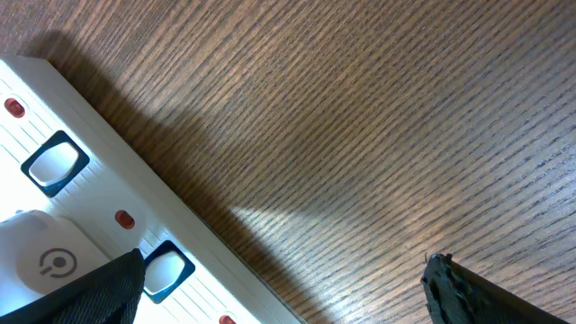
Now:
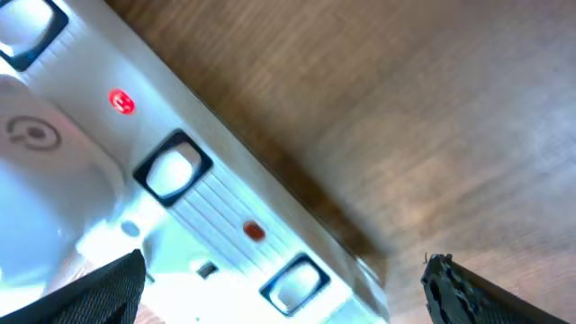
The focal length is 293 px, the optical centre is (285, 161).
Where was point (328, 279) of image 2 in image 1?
out of view
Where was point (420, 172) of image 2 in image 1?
[369, 271]
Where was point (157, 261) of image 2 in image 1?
out of view
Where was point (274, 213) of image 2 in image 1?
[244, 308]
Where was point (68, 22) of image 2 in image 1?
[89, 161]
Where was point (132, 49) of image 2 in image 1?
[136, 176]
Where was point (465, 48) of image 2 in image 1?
[395, 179]
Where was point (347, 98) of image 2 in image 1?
[306, 211]
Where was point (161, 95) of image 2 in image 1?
[156, 214]
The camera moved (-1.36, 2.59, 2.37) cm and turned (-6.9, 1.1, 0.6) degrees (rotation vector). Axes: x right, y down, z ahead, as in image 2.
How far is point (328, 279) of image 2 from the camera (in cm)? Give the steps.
Match in image 1: out of view, so can't triangulate
Depth ≈ 9.7 cm
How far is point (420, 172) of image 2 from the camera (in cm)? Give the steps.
Match in image 1: (369, 271)
Lens distortion: small
With the camera's turn undone = (369, 271) rotated by (6.9, -1.1, -0.6) degrees = (361, 231)
Shift in x = 361 − 420 = -59 px
Pixels from centre = 361 − 285 = 76 px
Depth = (focal length × move right − pixels from centre × move ahead) ÷ shift = (293 × (-1.36) − 76 × 2.37) ÷ (-59) = (-398.48 − 180.12) ÷ (-59) = -578.6 ÷ (-59) = 9.8 cm
